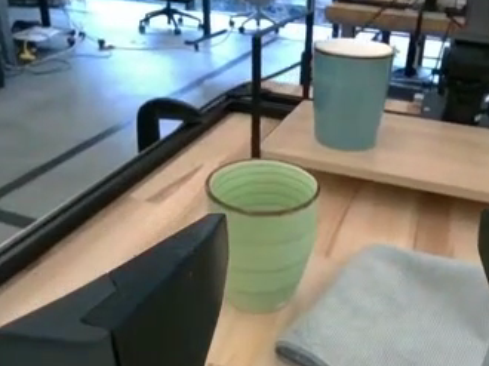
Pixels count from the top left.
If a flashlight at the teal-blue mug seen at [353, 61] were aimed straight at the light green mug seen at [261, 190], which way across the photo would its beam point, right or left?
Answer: left
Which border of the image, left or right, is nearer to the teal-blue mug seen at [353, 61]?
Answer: right
